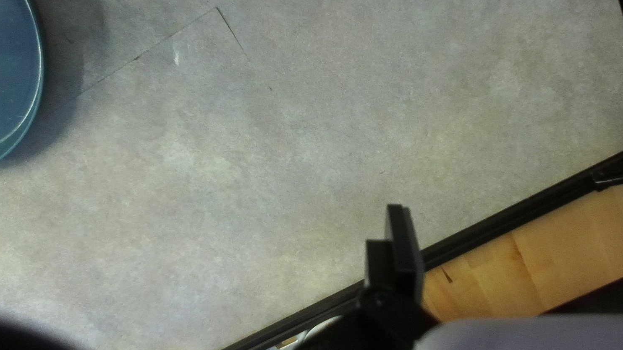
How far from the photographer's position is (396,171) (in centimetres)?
43.0

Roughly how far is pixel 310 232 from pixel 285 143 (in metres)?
0.097

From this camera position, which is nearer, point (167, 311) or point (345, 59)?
point (345, 59)

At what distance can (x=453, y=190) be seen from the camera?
0.437m

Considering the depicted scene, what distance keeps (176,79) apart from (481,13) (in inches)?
10.70

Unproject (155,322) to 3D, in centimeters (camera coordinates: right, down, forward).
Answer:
(-17.1, 16.4, 49.3)

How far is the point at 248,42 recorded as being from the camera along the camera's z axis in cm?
39.0

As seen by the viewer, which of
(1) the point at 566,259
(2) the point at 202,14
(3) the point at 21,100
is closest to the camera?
(2) the point at 202,14

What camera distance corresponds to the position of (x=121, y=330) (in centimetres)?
49.7

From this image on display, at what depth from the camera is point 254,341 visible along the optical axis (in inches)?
19.40

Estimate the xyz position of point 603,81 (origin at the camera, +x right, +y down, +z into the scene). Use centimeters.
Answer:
(26.8, -8.6, 39.9)

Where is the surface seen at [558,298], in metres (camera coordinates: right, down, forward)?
(0.281, 0.141, 0.488)

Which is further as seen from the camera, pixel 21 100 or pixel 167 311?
pixel 167 311

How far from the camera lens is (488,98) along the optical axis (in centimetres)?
40.5

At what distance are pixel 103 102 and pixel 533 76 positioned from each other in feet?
1.275

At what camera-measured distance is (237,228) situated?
0.453 metres

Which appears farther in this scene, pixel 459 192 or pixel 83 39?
pixel 459 192

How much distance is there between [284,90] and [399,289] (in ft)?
1.040

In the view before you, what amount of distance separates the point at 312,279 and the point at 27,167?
11.66 inches

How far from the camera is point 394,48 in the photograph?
1.282 ft

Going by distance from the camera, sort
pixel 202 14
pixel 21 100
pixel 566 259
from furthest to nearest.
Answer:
pixel 566 259, pixel 21 100, pixel 202 14

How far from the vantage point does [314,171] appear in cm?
43.1

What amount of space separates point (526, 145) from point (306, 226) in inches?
9.04
